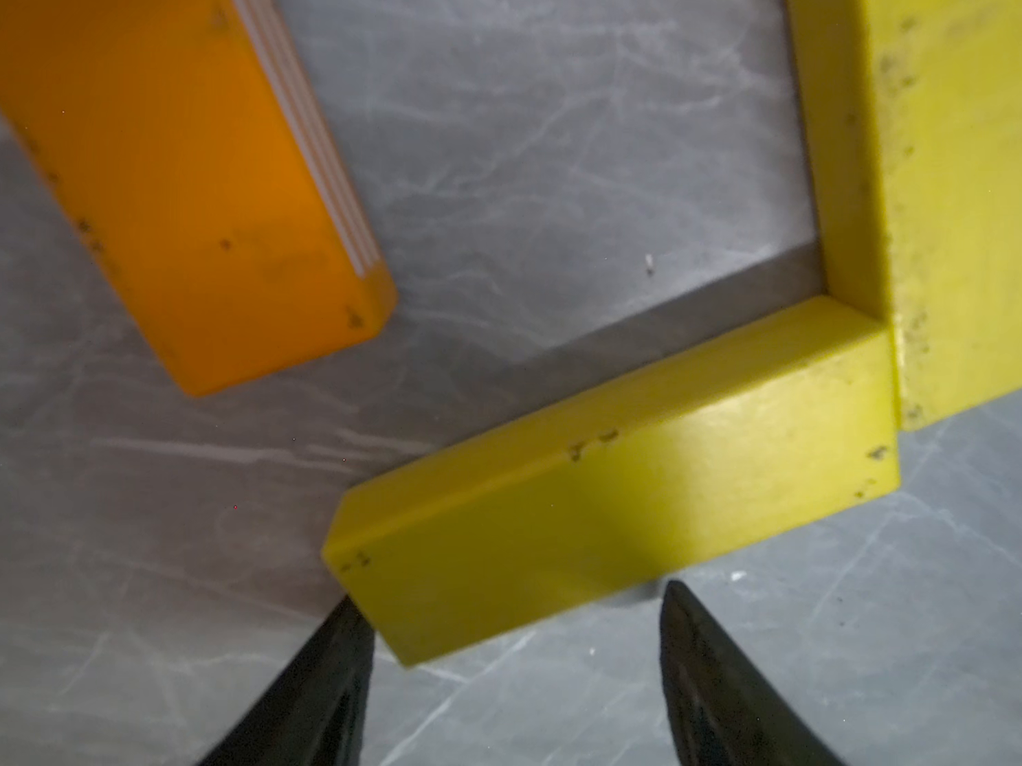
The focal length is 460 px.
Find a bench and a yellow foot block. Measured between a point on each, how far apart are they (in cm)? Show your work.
Bench: at (588, 156), depth ≈ 6.7 cm
Yellow foot block: at (612, 492), depth ≈ 7.2 cm
Offset in the image plane ≈ 4.7 cm
Depth offset = 7.2 - 6.7 = 0.5 cm
Straight-line distance = √(offset in the image plane² + depth offset²) = √(4.7² + 0.5²) = 4.7 cm
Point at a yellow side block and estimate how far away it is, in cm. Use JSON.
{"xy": [976, 176], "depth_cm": 5.7}
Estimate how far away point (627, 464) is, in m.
0.070
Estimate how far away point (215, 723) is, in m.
0.106
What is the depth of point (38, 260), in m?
0.067
